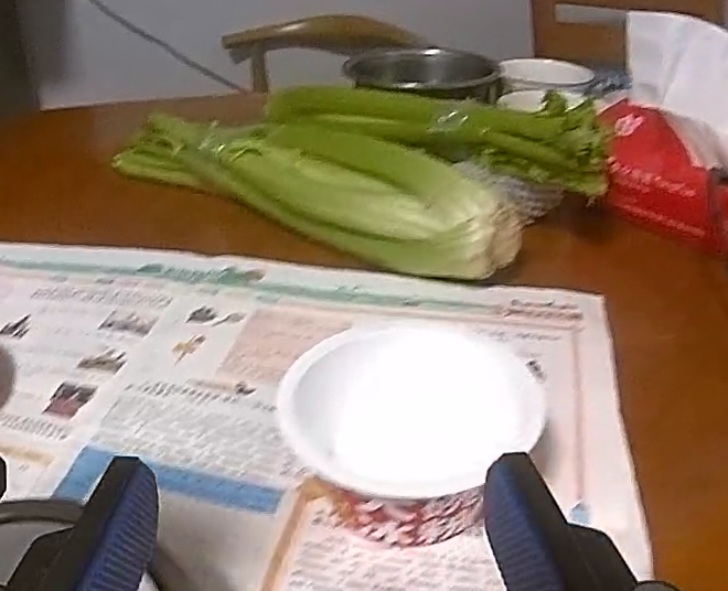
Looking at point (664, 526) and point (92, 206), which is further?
point (92, 206)

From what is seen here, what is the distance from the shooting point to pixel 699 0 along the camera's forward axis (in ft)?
3.72

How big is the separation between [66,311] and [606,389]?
0.34 metres

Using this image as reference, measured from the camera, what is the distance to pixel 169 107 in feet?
2.63

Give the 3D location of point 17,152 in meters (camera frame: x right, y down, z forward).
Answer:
(-0.398, -0.165, 0.696)

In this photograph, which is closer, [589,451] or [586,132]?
[589,451]

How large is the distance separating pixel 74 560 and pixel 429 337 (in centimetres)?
23.8

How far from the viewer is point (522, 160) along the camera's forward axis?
1.505 feet

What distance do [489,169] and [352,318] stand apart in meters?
0.16

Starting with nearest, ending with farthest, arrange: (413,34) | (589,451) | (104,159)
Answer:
(589,451), (104,159), (413,34)

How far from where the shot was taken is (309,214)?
1.543 feet

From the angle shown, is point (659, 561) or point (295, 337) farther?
point (295, 337)

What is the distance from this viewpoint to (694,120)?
1.494 feet

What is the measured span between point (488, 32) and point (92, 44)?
92.0cm

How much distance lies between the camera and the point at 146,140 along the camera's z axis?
1.998 feet

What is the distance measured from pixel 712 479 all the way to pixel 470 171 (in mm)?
279

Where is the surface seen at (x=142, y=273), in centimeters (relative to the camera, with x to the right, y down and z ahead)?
(-15.4, -1.5, 45.5)

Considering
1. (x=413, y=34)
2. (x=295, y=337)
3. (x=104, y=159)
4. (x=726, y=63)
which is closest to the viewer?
(x=295, y=337)

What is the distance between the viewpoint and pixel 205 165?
54.6 centimetres

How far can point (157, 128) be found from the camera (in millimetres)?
602

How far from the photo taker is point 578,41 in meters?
1.19

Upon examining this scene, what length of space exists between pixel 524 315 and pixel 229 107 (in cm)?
51.5

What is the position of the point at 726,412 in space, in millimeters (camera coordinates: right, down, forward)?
(197, 63, 326)
